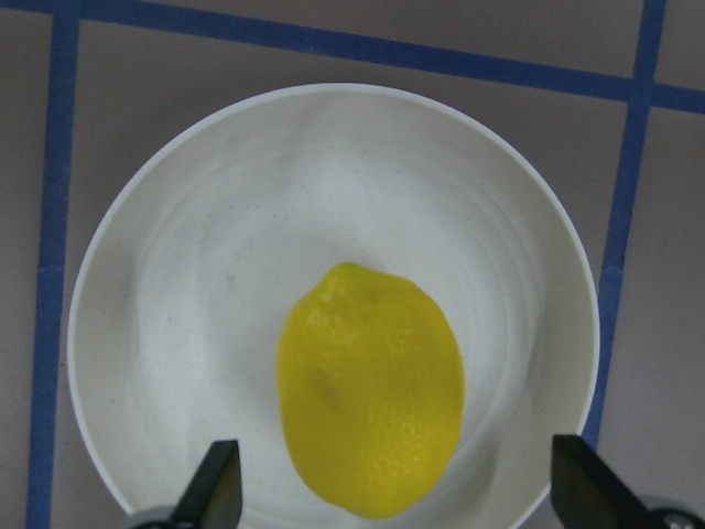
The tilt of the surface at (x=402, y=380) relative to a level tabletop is 17°.
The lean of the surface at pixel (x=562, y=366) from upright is 37°.
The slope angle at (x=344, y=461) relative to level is 23°.
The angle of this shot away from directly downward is 8°.
